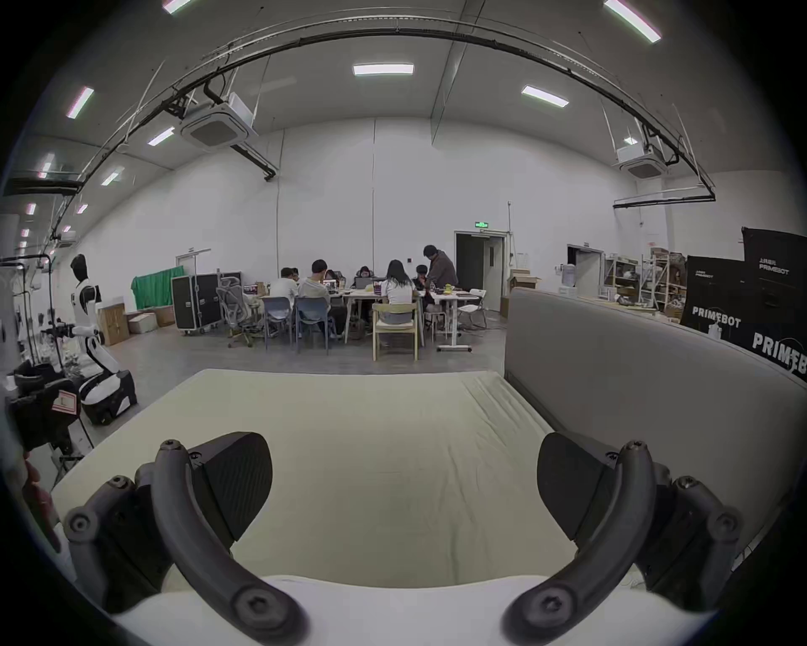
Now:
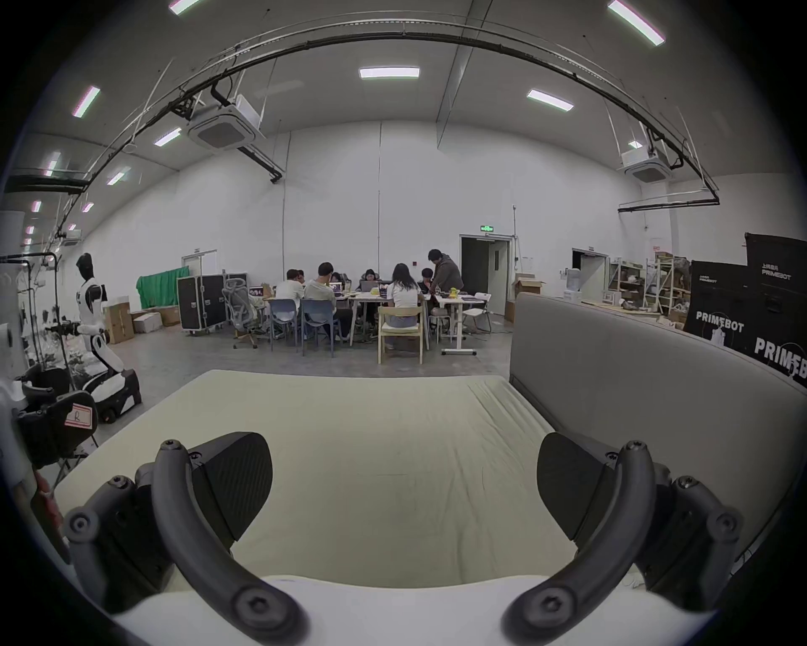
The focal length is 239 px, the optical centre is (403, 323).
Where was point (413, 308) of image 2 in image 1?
[408, 305]
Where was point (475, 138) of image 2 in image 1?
[469, 135]
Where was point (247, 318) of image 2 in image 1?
[241, 317]
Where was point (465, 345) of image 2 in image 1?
[460, 342]
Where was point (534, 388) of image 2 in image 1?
[529, 384]
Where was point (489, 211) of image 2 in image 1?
[484, 207]
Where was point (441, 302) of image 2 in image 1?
[436, 298]
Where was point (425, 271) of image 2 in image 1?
[420, 268]
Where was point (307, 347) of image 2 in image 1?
[302, 345]
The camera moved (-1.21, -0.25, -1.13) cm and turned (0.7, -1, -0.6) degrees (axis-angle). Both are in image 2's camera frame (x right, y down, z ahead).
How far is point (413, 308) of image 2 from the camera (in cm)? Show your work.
Match in image 1: (408, 305)
Lens distortion: small
With the camera's turn undone = (408, 305) rotated by (-0.7, 1, 0.6) degrees = (412, 308)
Shift in x = 412 - 413 = -1 px, too small to triangulate
Depth by eye ≈ 280.9 cm
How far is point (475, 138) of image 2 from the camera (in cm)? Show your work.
Match in image 1: (469, 135)
Lens distortion: too large to triangulate
Depth by eye ≈ 524.1 cm
